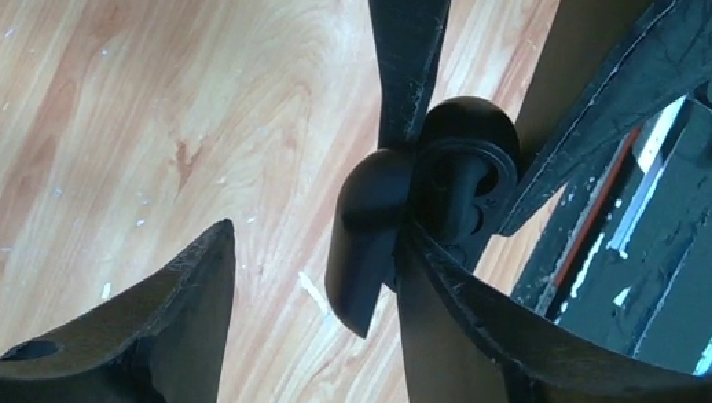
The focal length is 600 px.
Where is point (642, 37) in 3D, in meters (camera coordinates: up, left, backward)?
(0.026, -0.045, -0.095)

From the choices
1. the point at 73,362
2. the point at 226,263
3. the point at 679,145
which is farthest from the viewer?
the point at 679,145

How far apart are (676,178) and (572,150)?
295 millimetres

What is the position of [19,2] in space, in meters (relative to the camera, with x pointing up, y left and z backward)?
(0.088, 0.148, -0.247)

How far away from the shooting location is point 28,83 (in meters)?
0.256

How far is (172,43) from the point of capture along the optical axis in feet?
0.887

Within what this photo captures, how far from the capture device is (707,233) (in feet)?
1.277

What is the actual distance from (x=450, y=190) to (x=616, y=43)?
0.151 feet

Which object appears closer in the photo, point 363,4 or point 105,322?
point 105,322

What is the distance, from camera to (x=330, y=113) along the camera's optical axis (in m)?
0.301

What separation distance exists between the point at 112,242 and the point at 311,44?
0.138m

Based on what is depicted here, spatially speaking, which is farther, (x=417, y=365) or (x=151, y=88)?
(x=151, y=88)

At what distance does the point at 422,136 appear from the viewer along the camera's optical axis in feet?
0.427

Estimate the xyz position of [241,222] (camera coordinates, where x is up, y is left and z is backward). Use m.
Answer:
(-0.010, 0.059, -0.301)

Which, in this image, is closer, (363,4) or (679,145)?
(363,4)

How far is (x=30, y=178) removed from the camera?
0.873ft

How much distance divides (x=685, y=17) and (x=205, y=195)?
23.9 centimetres

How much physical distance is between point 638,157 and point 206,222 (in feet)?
0.844

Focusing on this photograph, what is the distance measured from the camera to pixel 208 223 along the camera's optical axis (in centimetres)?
29.6

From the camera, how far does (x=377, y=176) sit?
0.413 ft

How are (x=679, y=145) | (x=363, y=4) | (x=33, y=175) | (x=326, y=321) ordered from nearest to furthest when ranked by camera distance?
(x=33, y=175)
(x=363, y=4)
(x=326, y=321)
(x=679, y=145)

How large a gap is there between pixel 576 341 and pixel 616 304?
13.10 inches

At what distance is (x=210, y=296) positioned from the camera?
0.364 ft
